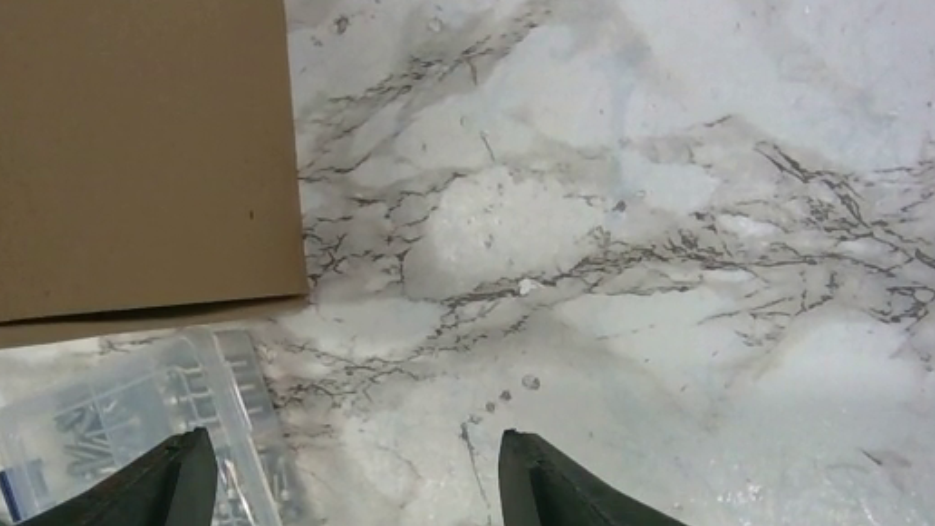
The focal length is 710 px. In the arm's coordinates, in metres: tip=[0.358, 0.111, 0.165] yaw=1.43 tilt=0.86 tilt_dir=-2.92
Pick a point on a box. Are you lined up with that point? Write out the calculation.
Box: pixel (46, 138)
Where the gripper would land if it went straight down: (512, 375)
Offset right in the picture ≈ -0.093 m
Offset up in the picture ≈ 0.076 m
Picture right, in the arm's axes = (cos(yaw), sin(yaw)) = (cos(1.43), sin(1.43)) = (0.140, 0.990)
Picture up, in the arm's axes = (-sin(yaw), cos(yaw)) = (-0.990, 0.140)
Move = offset right * picture right + offset up * picture up = -0.093 * (0.140, 0.990) + 0.076 * (-0.990, 0.140) = (-0.088, -0.081) m
Goal = tip + move = (0.358, 0.111) + (-0.088, -0.081) = (0.270, 0.030) m
Length of the move = sqrt((-0.088)^2 + (-0.081)^2) = 0.120 m
Lined up (within 0.02 m)? 0.120 >= 0.02, so no
